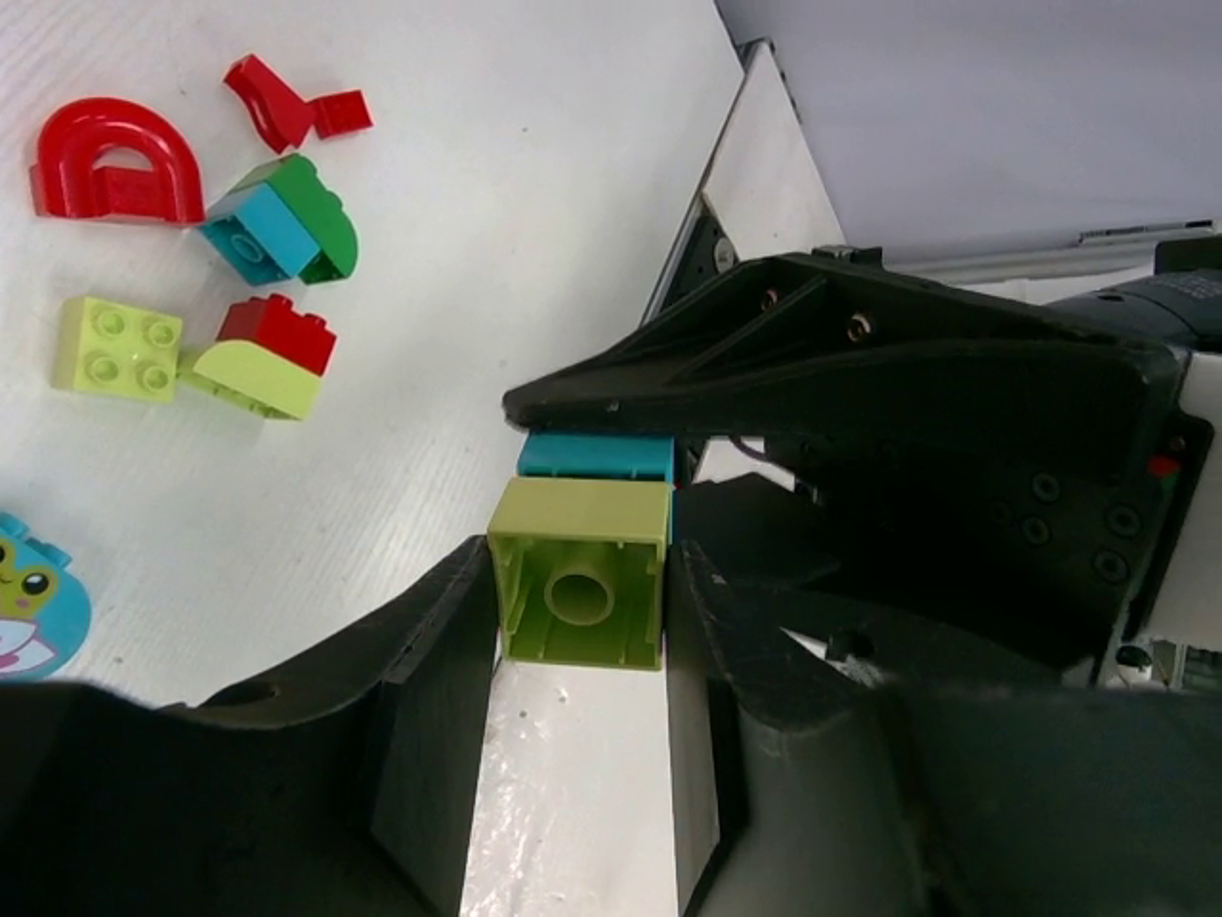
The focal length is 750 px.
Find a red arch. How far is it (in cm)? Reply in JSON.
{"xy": [119, 163], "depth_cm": 25.7}
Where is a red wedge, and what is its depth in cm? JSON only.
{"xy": [289, 100], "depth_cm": 29.8}
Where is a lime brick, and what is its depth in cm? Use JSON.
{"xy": [579, 556], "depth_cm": 13.6}
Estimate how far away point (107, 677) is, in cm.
27.2
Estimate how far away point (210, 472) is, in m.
0.297
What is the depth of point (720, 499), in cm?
20.2
